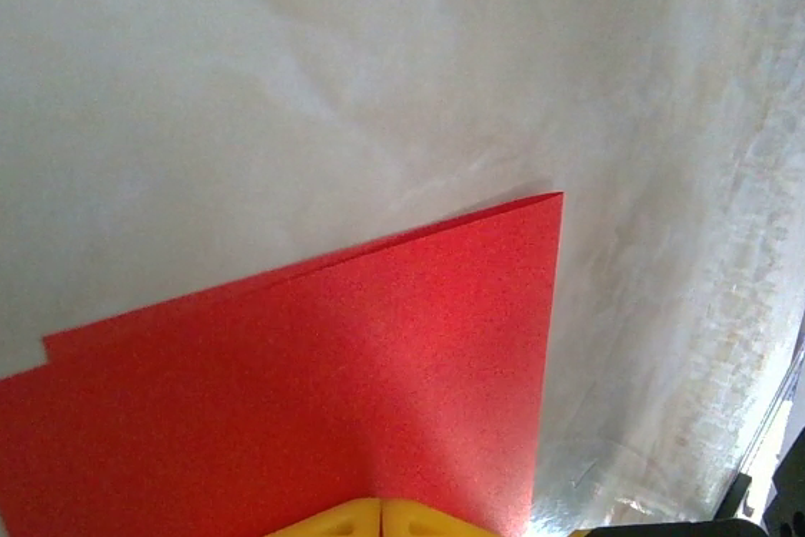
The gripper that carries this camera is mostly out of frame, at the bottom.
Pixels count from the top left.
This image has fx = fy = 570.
The z-distance from the camera to the red paper at column 380, row 373 is 8.7 cm.
The gripper is lined up with the red paper at column 380, row 373 once it moves 0.0 cm to the left and 2.7 cm up.
